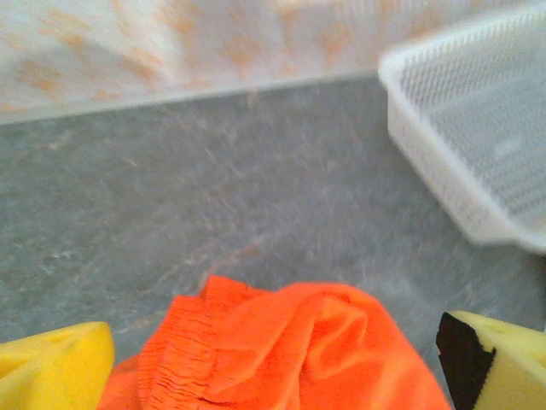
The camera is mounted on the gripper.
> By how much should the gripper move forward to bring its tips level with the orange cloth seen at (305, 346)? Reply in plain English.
The gripper's remaining advance to be level with the orange cloth seen at (305, 346) is 11.4 centimetres.
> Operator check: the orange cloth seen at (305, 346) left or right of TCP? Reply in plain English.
Relative to the gripper, the orange cloth seen at (305, 346) is on the right.
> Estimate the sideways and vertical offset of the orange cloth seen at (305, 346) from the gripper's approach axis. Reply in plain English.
The sideways and vertical offset from the gripper's axis to the orange cloth seen at (305, 346) is 2.5 centimetres right and 13.5 centimetres down.
